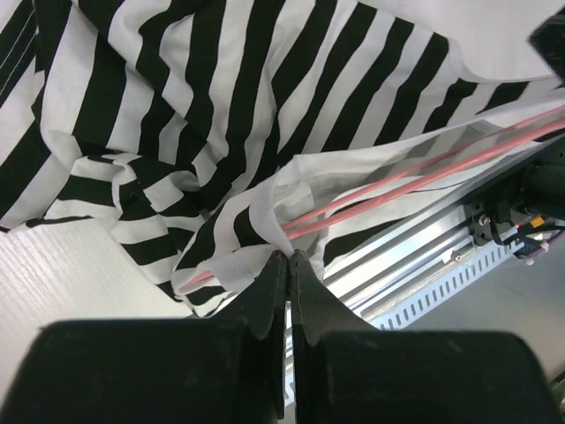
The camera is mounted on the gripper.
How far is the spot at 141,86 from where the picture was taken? About 21.8 cm
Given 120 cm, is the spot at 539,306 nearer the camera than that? Yes
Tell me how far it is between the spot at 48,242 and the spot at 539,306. About 61.7 cm
